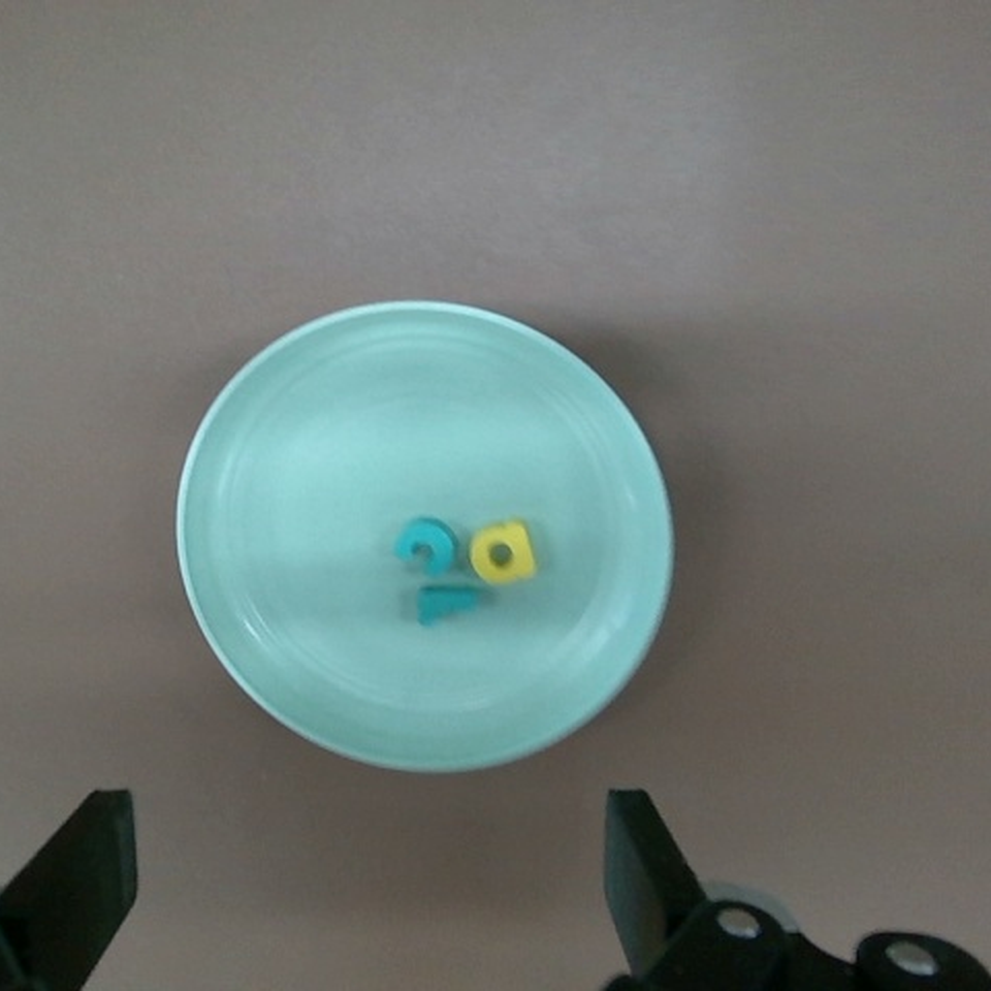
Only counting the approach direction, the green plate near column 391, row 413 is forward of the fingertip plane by 17.0 cm.
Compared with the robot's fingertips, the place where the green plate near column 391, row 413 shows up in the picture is higher.
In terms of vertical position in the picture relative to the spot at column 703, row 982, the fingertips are further up.
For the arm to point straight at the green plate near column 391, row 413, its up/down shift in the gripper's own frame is 8.4 cm up.
